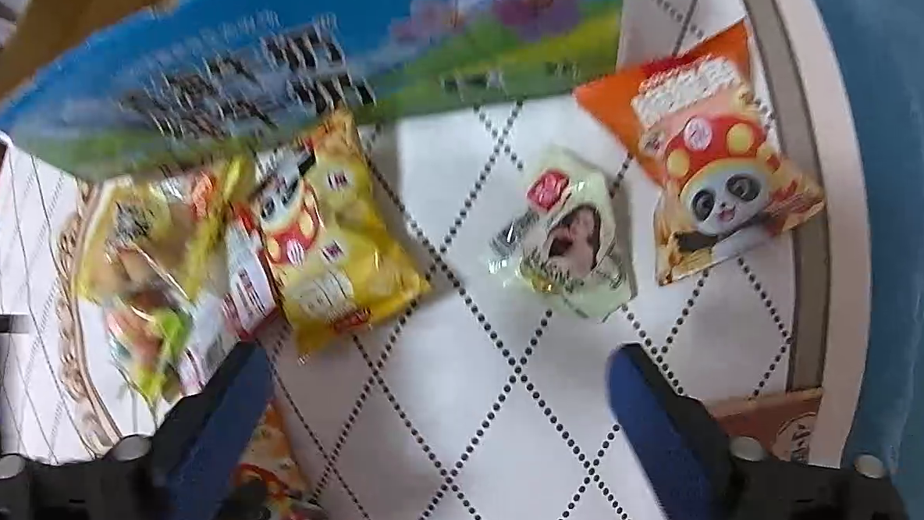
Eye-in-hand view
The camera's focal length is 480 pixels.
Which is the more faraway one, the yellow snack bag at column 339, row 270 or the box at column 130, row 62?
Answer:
The yellow snack bag is more distant.
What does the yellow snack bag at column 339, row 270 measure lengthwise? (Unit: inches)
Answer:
I'd guess 3.6 inches.
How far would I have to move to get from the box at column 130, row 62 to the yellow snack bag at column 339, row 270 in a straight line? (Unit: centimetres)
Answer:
Best guess: 12.4 centimetres.
